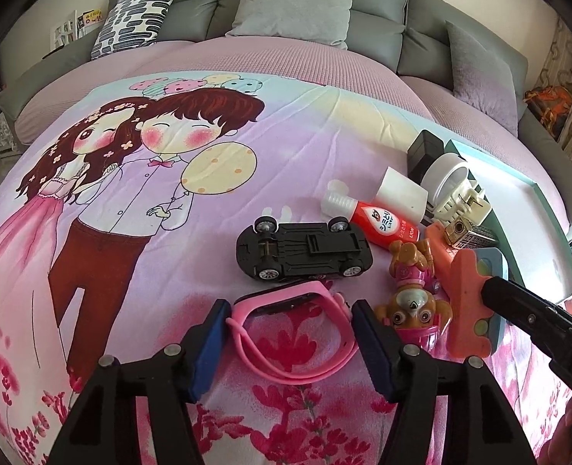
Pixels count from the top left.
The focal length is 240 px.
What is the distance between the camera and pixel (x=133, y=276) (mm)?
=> 122 mm.
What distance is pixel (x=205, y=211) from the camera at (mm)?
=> 158 mm.
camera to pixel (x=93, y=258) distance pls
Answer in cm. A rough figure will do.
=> 12 cm.
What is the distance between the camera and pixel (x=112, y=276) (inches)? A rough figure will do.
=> 5 in.
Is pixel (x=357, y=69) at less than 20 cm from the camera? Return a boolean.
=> False
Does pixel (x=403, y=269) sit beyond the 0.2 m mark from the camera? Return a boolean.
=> False
